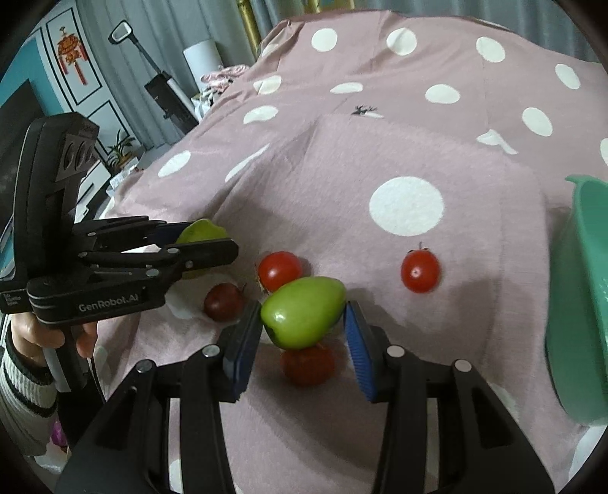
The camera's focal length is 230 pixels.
how far away is the shiny green fruit located at (298, 314) from the camera in this shot -> 10.1 centimetres
need distance the shiny green fruit located at (298, 314) to the tomato located at (279, 268) -> 5.8 centimetres
What width must the gripper clear to close on the shiny green fruit located at (298, 314)? -> 3.0 centimetres
